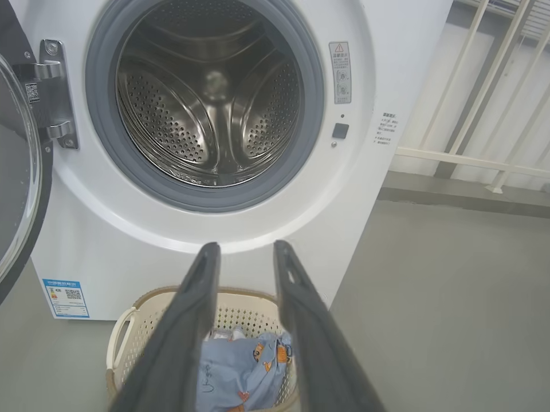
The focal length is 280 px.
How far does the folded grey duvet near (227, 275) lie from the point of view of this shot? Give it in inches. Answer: No folded grey duvet in this image.
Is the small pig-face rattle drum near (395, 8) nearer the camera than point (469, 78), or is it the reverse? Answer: Small pig-face rattle drum not visible.
